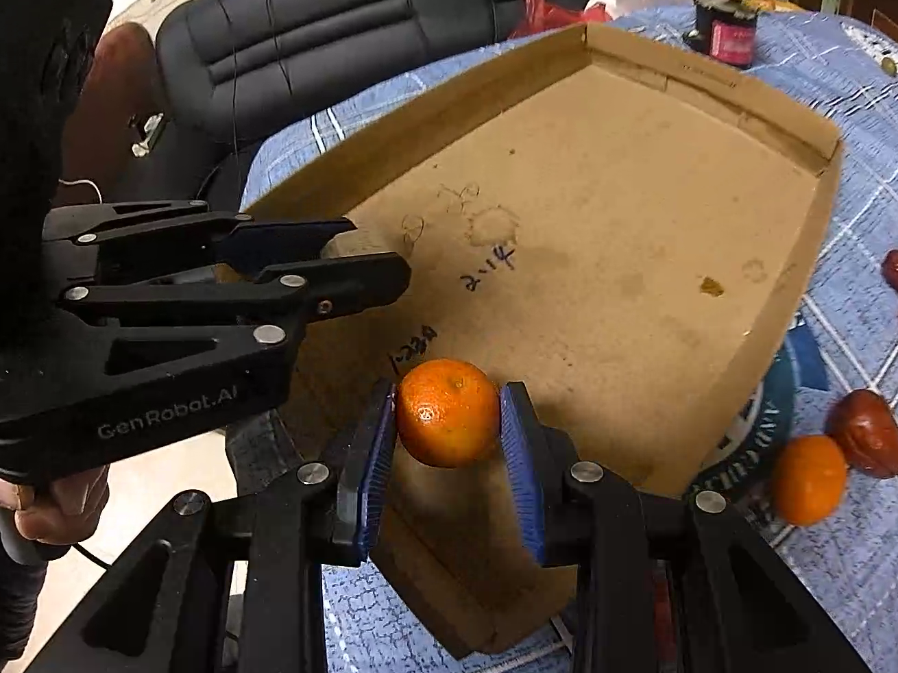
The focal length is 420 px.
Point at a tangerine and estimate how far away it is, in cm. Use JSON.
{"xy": [447, 405], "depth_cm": 11.3}
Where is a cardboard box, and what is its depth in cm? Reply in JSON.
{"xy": [607, 213], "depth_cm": 19.2}
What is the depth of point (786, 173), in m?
0.187
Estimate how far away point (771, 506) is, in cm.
10.5
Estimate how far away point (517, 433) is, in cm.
9.6
